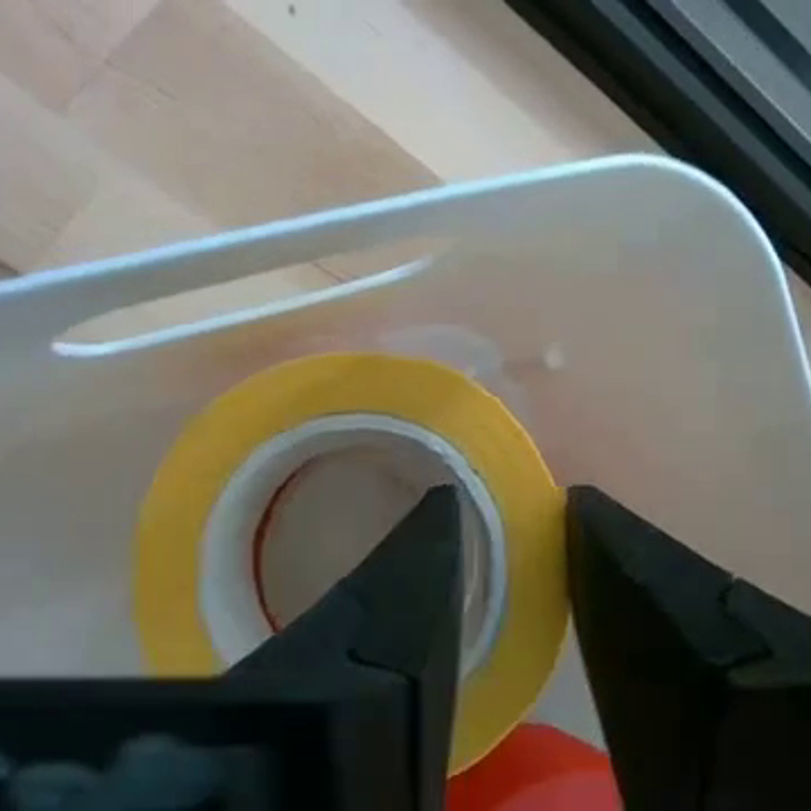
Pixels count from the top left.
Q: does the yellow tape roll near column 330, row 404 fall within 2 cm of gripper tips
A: No
